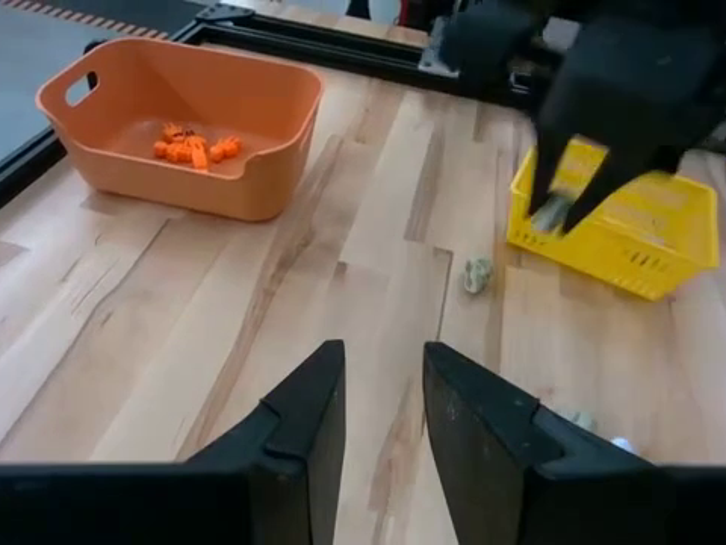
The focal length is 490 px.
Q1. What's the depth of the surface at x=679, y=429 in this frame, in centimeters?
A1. 32.1 centimeters

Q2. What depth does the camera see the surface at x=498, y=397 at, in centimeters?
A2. 7.8 centimeters

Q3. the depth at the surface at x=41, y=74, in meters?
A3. 2.071 meters

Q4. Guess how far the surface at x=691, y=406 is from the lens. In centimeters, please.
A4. 33.4 centimeters

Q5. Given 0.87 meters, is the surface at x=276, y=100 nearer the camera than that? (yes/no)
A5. Yes

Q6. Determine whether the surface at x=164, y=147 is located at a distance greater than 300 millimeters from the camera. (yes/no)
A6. Yes

